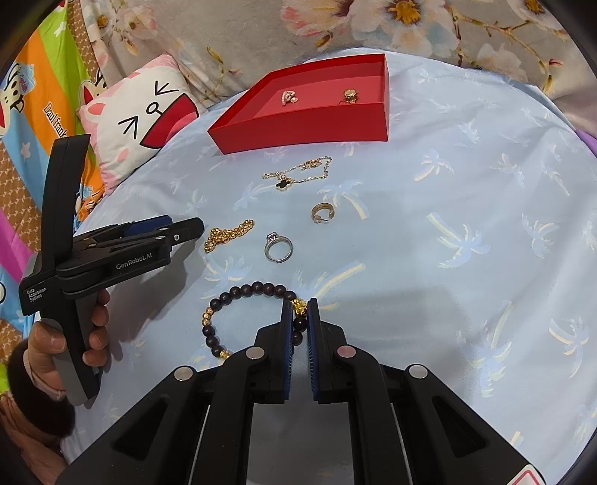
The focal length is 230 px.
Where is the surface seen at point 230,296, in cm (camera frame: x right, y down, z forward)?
(-4.7, 3.1, 15.0)

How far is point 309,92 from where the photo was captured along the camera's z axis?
13.98 inches

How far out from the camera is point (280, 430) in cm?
9.1

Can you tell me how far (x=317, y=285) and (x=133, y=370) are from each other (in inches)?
6.46

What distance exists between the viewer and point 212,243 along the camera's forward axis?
0.190 metres

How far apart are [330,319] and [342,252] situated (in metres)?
0.046

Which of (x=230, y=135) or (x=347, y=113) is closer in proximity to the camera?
(x=347, y=113)

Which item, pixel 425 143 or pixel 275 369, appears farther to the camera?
pixel 425 143

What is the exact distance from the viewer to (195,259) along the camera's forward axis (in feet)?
0.611

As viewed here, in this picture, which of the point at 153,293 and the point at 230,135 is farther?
the point at 230,135

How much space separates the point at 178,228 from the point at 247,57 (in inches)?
21.05

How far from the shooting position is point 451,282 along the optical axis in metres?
0.113

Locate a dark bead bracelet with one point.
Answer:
(239, 310)

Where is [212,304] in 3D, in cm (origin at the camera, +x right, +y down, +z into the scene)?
(-6.0, 3.7, 14.9)

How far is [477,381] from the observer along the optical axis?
76mm

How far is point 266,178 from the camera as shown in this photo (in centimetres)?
23.3

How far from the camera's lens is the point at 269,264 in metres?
0.160

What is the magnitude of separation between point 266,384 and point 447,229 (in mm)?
144
